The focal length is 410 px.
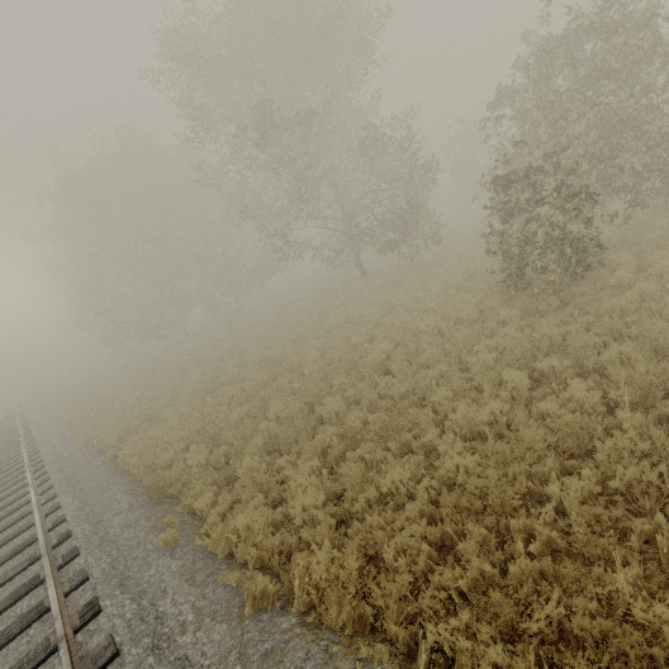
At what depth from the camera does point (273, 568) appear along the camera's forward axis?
5883mm

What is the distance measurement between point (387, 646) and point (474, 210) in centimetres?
3321

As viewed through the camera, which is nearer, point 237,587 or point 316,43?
point 237,587

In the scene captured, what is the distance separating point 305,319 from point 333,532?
15.6 metres

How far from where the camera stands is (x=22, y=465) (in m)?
17.2

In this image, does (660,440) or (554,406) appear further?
(554,406)

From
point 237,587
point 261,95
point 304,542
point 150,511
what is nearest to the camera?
point 237,587

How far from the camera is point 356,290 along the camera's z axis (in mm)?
22170

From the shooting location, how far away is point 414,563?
5.05 meters

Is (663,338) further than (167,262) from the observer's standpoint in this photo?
No

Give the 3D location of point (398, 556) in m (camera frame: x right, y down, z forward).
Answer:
(0.84, 2.92, 5.18)

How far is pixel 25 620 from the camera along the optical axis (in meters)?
6.56

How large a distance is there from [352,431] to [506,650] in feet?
16.1

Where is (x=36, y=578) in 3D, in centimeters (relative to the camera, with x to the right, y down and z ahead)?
(-567, 466, 770)

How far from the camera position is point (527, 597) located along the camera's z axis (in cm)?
403

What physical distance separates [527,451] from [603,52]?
11.8 metres

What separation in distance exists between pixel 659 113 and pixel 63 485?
19880 mm

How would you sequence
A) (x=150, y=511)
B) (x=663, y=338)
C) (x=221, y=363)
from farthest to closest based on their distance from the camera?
(x=221, y=363), (x=150, y=511), (x=663, y=338)

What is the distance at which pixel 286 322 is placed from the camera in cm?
2360

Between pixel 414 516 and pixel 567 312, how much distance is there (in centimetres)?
667

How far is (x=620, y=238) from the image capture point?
11.7 m
